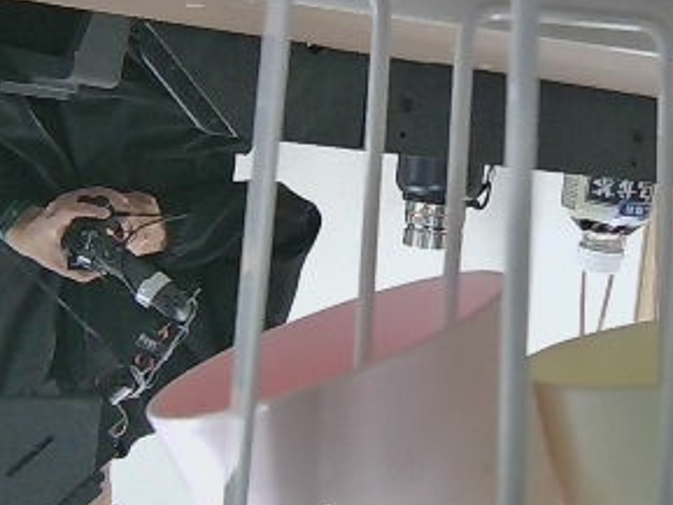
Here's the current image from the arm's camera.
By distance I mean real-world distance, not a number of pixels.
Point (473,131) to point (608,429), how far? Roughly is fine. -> About 35cm
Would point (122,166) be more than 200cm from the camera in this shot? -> No
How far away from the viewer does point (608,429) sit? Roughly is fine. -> About 21cm
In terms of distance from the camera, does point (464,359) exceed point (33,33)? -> No
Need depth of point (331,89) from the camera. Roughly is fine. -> About 51cm
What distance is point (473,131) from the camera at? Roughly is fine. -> About 55cm
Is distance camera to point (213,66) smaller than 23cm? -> No
